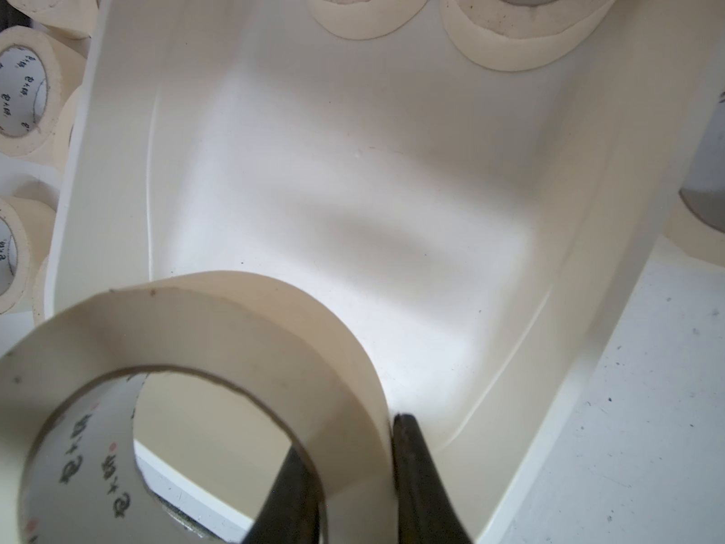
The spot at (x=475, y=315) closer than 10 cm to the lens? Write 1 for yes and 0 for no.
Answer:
0
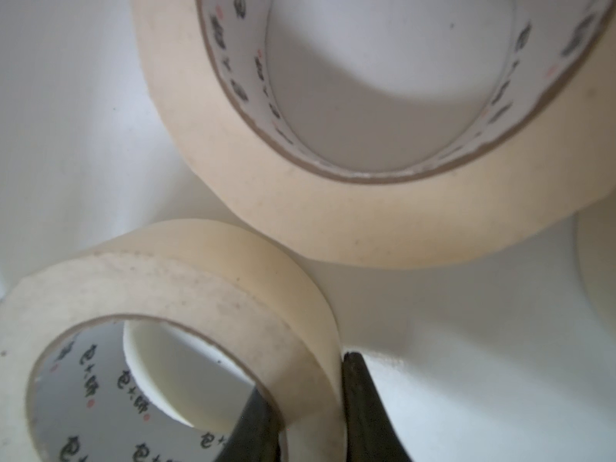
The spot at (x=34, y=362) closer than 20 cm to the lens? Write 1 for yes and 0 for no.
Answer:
1
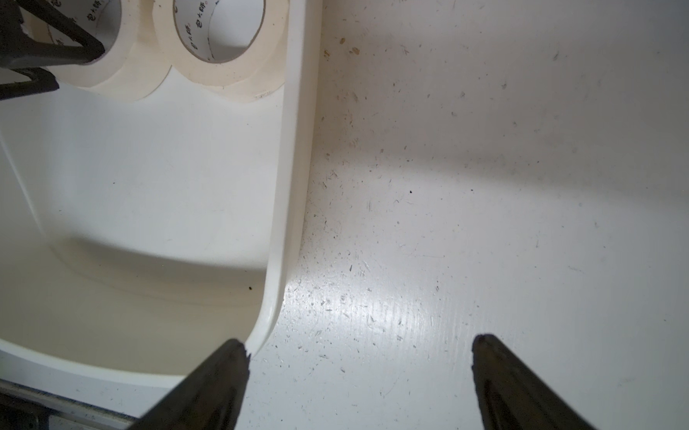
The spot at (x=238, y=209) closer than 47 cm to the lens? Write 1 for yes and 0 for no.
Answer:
1
